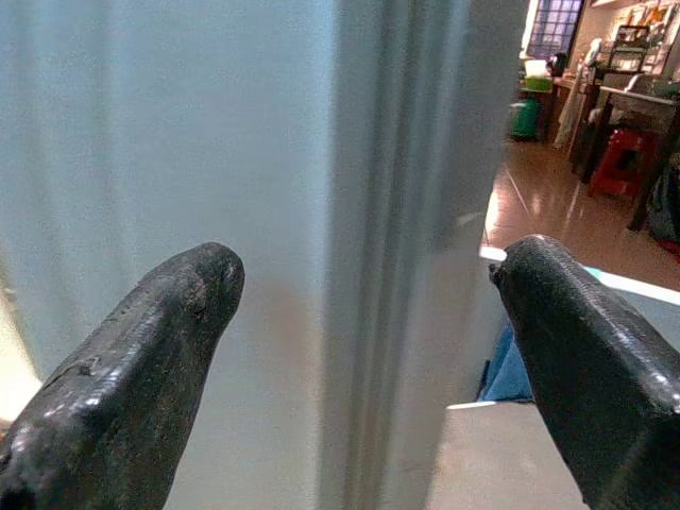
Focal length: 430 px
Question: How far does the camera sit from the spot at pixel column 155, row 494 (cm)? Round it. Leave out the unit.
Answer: 7

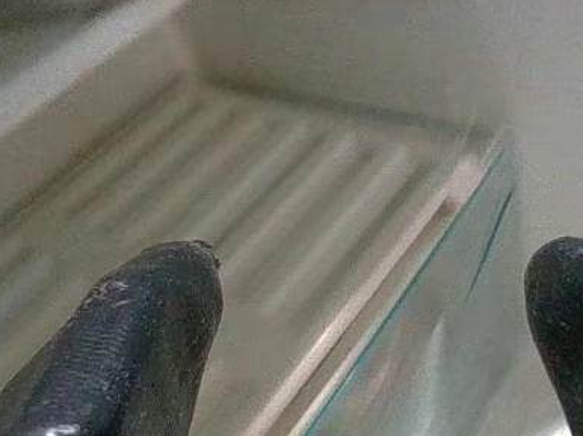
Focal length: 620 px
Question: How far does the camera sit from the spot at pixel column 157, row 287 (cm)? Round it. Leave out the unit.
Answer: 8

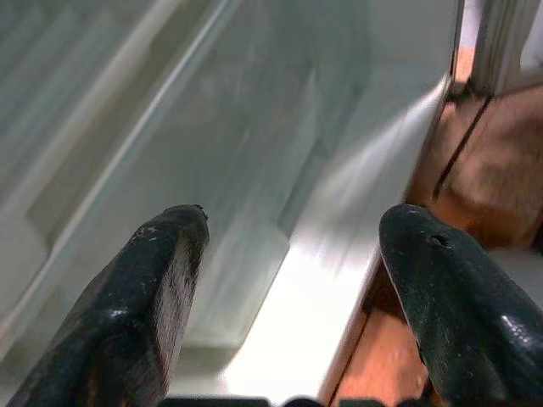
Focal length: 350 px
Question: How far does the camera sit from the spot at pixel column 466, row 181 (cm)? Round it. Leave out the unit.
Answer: 37

